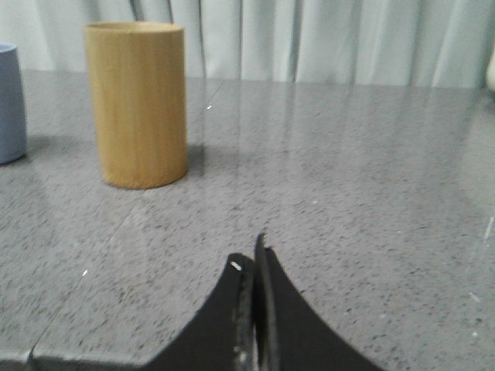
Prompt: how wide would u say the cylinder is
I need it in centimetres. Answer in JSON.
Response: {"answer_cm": 7.7}

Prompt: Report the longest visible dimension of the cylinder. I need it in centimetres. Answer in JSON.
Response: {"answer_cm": 15.3}

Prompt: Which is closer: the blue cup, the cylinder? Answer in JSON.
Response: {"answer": "cylinder"}

